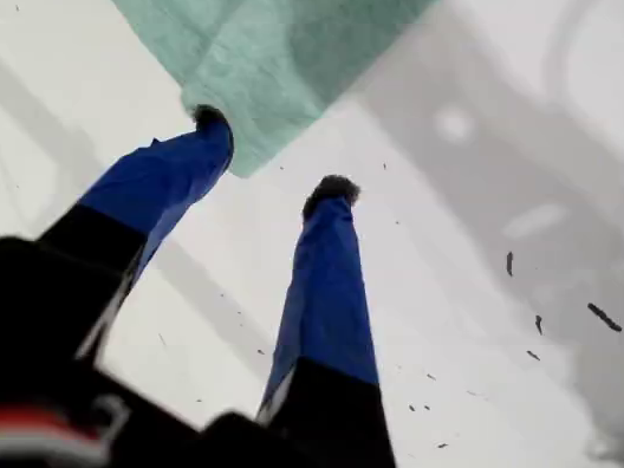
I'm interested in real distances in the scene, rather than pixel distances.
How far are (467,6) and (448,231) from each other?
90 millimetres

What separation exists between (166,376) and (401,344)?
19.3cm

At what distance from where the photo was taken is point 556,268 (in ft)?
0.76

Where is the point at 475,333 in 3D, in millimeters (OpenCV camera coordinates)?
(74, 45, 265)

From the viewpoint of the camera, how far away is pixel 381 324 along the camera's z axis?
290 millimetres

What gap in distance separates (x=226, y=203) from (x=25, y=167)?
0.16m

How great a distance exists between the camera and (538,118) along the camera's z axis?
0.21 meters

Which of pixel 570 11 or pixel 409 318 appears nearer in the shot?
pixel 570 11

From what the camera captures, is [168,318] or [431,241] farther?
[168,318]

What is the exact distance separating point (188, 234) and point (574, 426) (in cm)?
21.6

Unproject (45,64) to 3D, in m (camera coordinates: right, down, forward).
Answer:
(-0.146, -0.093, 0.318)

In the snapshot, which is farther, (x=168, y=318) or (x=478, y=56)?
(x=168, y=318)

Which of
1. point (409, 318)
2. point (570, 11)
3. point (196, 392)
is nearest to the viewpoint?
point (570, 11)

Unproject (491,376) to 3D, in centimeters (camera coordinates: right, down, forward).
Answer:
(8.3, 6.6, 27.2)

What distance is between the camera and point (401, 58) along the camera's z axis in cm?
21.9

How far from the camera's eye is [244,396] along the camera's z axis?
37.4 centimetres

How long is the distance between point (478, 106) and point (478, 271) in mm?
72

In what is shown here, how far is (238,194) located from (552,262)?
5.92 inches

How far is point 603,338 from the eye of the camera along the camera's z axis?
23.7cm

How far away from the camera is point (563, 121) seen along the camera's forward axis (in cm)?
20.5

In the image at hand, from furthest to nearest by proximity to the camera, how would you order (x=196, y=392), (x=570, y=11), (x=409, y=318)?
1. (x=196, y=392)
2. (x=409, y=318)
3. (x=570, y=11)

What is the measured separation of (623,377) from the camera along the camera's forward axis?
241mm

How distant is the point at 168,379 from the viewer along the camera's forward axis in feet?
1.34
